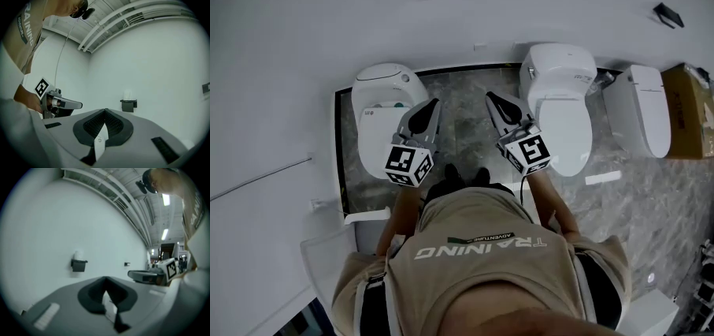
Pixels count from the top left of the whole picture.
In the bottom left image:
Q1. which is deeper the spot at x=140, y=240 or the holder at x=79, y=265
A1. spot at x=140, y=240

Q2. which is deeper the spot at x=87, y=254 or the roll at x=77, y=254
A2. spot at x=87, y=254

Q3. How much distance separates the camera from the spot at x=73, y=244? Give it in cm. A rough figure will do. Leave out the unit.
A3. 53

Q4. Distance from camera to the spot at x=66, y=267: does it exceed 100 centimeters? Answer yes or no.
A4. No.

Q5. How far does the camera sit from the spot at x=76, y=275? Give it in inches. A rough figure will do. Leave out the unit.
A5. 20

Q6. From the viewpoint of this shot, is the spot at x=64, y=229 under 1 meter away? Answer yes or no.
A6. Yes.

